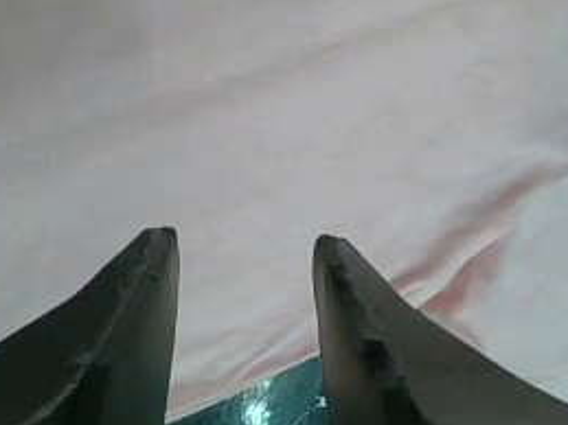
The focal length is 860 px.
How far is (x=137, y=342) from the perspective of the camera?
0.11 metres

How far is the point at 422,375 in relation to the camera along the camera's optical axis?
8.8 cm

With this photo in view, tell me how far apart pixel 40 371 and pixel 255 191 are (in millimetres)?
143

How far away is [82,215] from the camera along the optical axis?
0.673ft

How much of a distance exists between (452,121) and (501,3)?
0.120 feet

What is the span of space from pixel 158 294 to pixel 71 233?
0.07 m

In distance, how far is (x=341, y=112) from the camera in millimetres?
226

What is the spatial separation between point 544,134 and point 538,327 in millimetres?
95

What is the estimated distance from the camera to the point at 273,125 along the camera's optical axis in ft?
0.71

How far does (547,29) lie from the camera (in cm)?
24.6

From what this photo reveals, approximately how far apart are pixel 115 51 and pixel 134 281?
0.08 metres

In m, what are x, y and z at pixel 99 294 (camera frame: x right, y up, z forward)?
(-0.024, -0.011, 0.112)

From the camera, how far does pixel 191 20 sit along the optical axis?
19.0 centimetres

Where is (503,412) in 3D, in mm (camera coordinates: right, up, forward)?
(19, -17, 77)

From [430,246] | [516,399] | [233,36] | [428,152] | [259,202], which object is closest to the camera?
[516,399]

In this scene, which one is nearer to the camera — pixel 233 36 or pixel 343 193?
pixel 233 36

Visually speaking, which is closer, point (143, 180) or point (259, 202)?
point (143, 180)

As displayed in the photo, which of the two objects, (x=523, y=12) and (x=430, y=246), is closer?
(x=523, y=12)

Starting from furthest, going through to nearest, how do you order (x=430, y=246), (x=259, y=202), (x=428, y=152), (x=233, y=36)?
(x=430, y=246), (x=428, y=152), (x=259, y=202), (x=233, y=36)

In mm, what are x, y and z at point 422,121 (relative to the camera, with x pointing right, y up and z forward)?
(39, 26, 243)

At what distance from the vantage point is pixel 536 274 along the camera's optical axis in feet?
1.03

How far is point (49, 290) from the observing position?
0.21 meters

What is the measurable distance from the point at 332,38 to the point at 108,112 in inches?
2.32
